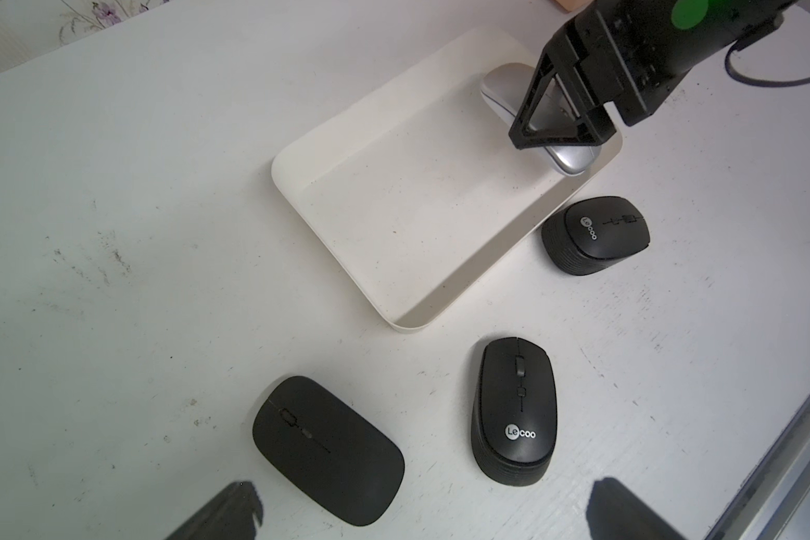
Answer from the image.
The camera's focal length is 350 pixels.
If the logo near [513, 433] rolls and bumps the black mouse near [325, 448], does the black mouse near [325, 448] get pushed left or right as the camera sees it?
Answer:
Left.
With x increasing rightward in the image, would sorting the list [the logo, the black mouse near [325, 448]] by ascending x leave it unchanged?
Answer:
No.
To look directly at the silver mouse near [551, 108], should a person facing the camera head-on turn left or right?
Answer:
Left.
